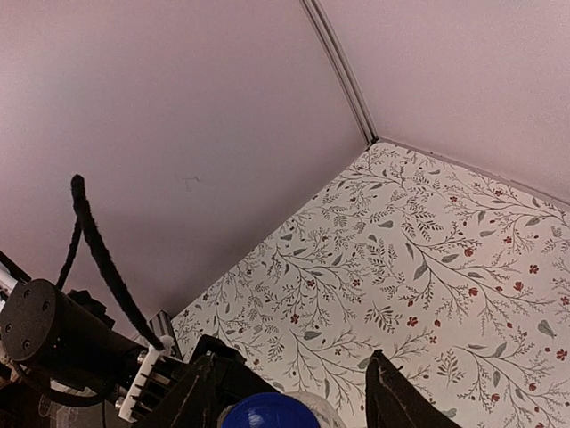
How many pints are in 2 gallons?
There are 16 pints in 2 gallons.
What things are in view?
Black gripper, rounded blue object, floral surface, pale walls, black cable
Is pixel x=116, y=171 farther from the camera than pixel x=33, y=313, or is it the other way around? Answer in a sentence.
Measured from the camera, the farther of pixel x=116, y=171 and pixel x=33, y=313 is pixel x=116, y=171.
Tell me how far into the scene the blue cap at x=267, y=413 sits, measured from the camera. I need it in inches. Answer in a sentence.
The z-distance from the camera to the blue cap at x=267, y=413 is 2.8 inches.
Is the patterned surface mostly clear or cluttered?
Mostly clear
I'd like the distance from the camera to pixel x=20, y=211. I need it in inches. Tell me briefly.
The camera depth at pixel x=20, y=211 is 18.0 inches.
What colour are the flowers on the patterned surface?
Red
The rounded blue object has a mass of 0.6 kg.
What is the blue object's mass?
The blue object has a mass of 0.6 kg.
